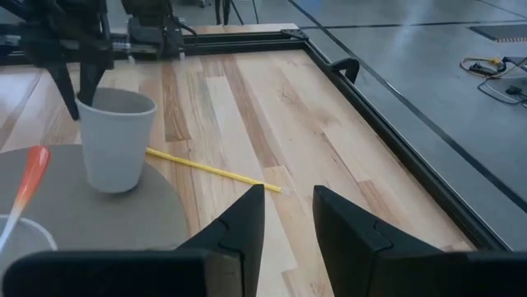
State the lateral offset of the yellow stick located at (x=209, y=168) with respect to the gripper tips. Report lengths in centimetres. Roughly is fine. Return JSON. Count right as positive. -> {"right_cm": -9}
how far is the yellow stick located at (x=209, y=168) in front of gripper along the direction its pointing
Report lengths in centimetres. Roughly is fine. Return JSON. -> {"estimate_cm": 25}
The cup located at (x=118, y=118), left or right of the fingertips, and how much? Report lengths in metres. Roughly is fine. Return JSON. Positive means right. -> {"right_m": -0.16}
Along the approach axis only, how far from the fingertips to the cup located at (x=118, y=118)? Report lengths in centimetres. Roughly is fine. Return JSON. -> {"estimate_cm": 17}
